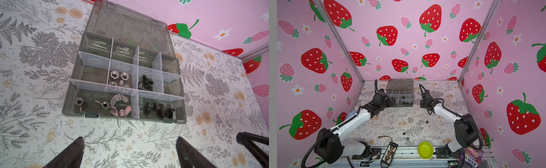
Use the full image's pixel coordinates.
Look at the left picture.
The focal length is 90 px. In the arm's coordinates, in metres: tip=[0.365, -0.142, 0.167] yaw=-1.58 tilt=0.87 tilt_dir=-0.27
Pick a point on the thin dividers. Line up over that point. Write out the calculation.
Thin dividers: pixel (135, 58)
Spot straight below the gripper: (111, 133)
Offset right in the image ≈ 0.054 m
Offset up in the image ≈ 0.192 m
Image right, in the arm's axes = (cos(yaw), sin(yaw)) = (cos(-1.58), sin(-1.58)) = (-0.009, -1.000)
Image up, in the arm's axes = (-sin(yaw), cos(yaw)) = (1.000, -0.009)
Move = offset right × image right + offset up × image up = 0.054 × (-0.009, -1.000) + 0.192 × (1.000, -0.009) = (0.192, -0.056) m
Goal = tip + move = (0.365, -0.142) + (0.192, -0.056) = (0.557, -0.198) m
Length of the move = √(0.192² + (-0.056)²) = 0.200 m
Lined up before the move (within 0.02 m)? 0.200 ≥ 0.02, so no
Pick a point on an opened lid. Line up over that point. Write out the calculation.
Opened lid: pixel (131, 26)
Spot straight below the gripper: (111, 133)
Offset right in the image ≈ 0.053 m
Offset up in the image ≈ 0.356 m
Image right, in the arm's axes = (cos(yaw), sin(yaw)) = (cos(-1.58), sin(-1.58)) = (-0.009, -1.000)
Image up, in the arm's axes = (-sin(yaw), cos(yaw)) = (1.000, -0.009)
Move = offset right × image right + offset up × image up = 0.053 × (-0.009, -1.000) + 0.356 × (1.000, -0.009) = (0.356, -0.056) m
Goal = tip + move = (0.365, -0.142) + (0.356, -0.056) = (0.721, -0.198) m
Length of the move = √(0.356² + (-0.056)²) = 0.360 m
Lined up before the move (within 0.02 m)? 0.360 ≥ 0.02, so no
